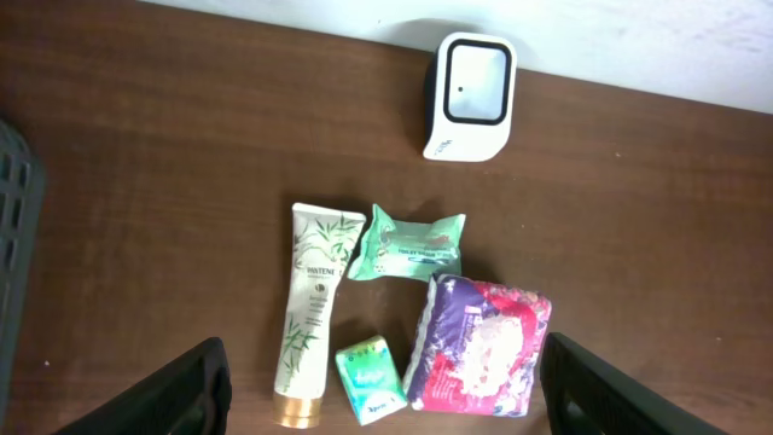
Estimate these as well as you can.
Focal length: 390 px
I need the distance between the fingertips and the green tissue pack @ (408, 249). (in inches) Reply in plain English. 12.4 inches in a straight line.
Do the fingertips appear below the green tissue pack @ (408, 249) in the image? Yes.
